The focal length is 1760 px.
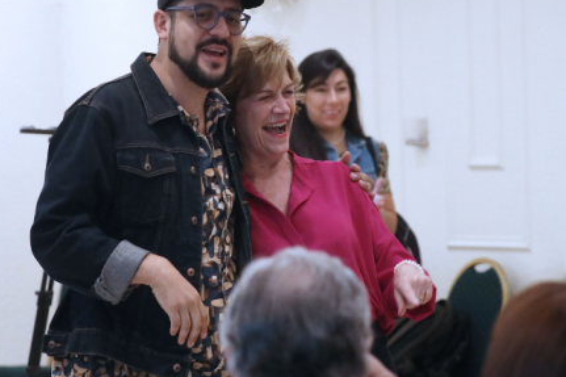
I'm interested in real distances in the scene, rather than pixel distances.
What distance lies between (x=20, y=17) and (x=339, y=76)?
2819 millimetres

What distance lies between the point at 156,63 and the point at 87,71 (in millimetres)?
5503

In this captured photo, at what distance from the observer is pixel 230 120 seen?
4386mm

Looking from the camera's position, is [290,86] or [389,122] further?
[389,122]

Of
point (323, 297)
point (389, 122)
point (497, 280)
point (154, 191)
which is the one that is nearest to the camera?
point (323, 297)

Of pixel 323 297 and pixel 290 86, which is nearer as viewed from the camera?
pixel 323 297

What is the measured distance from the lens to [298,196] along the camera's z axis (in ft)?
14.1

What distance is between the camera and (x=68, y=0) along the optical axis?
965 centimetres

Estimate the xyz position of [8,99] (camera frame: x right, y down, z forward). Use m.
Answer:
(-1.45, -0.47, 9.30)

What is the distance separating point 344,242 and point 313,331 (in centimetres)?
184

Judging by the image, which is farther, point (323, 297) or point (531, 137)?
point (531, 137)

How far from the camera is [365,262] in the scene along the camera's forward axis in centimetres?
434

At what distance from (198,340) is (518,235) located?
4.75 metres

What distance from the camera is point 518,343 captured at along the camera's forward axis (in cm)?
204

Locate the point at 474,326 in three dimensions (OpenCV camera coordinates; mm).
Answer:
(848, 610, 7785)

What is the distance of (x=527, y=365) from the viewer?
2.01 meters

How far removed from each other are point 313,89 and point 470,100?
1777 millimetres

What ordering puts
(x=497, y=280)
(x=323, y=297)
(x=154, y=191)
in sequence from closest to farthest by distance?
1. (x=323, y=297)
2. (x=154, y=191)
3. (x=497, y=280)

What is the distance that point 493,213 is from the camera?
338 inches

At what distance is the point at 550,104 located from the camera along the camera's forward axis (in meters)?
8.16

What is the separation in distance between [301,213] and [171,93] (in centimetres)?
44

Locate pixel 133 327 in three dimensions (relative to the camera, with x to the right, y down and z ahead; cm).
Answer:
(-32, 30, 379)

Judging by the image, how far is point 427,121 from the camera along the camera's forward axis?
29.4ft
